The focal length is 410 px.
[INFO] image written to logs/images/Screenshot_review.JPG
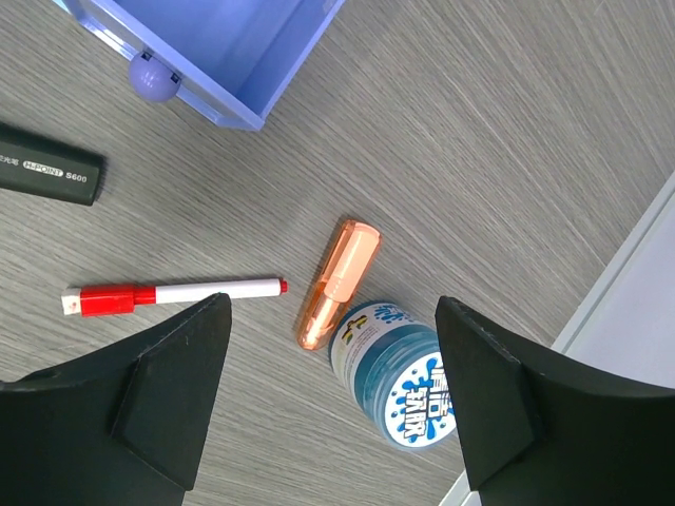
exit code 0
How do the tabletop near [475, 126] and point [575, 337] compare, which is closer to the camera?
Checking the tabletop near [475, 126] against point [575, 337], the one with less depth is the tabletop near [475, 126].

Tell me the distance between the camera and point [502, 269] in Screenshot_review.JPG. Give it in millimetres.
Point [502, 269] in Screenshot_review.JPG sits 317 mm from the camera.

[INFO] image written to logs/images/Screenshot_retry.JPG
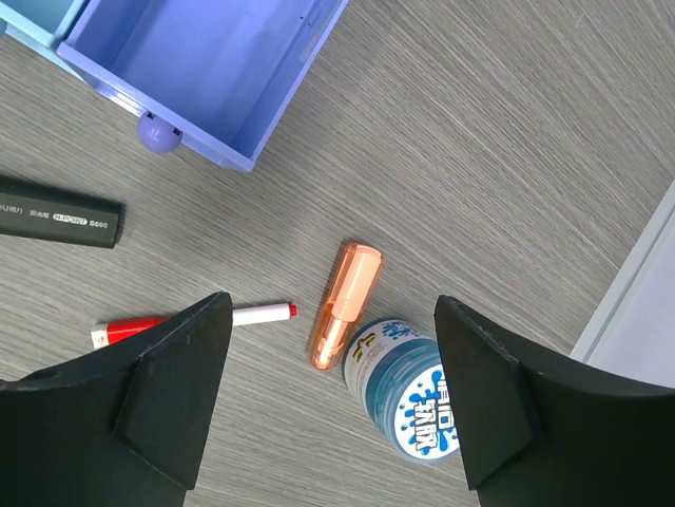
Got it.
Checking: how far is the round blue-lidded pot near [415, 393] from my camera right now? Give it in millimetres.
The round blue-lidded pot near [415, 393] is at a depth of 222 mm.

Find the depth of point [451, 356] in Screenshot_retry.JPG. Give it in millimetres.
Along the camera's viewing axis, point [451, 356] in Screenshot_retry.JPG is 129 mm out.

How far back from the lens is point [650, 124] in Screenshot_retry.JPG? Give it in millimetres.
The camera sees point [650, 124] in Screenshot_retry.JPG at a depth of 346 mm.

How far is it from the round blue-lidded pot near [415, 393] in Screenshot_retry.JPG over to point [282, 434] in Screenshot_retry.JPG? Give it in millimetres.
The round blue-lidded pot near [415, 393] in Screenshot_retry.JPG and point [282, 434] in Screenshot_retry.JPG sit about 107 mm from each other.

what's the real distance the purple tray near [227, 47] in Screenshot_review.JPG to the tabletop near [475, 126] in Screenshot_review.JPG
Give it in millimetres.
The purple tray near [227, 47] in Screenshot_review.JPG and the tabletop near [475, 126] in Screenshot_review.JPG sit about 163 mm from each other.

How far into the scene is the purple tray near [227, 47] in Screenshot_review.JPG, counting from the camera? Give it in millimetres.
The camera is separated from the purple tray near [227, 47] in Screenshot_review.JPG by 201 mm.

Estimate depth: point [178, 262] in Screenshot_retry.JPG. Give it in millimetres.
From the look of it, point [178, 262] in Screenshot_retry.JPG is 234 mm from the camera.

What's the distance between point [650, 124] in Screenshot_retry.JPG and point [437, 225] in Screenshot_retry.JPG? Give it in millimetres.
The distance from point [650, 124] in Screenshot_retry.JPG to point [437, 225] in Screenshot_retry.JPG is 221 mm.

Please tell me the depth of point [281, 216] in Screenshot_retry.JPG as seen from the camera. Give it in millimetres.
From where the picture was taken, point [281, 216] in Screenshot_retry.JPG is about 250 mm away.

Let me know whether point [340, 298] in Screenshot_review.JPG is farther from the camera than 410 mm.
No.

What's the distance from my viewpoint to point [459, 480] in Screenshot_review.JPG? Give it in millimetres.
Point [459, 480] in Screenshot_review.JPG sits 363 mm from the camera.

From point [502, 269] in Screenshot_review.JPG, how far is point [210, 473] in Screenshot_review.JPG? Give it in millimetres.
The distance of point [502, 269] in Screenshot_review.JPG from point [210, 473] in Screenshot_review.JPG is about 251 mm.

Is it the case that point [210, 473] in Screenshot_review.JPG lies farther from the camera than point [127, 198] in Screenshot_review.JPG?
Yes.

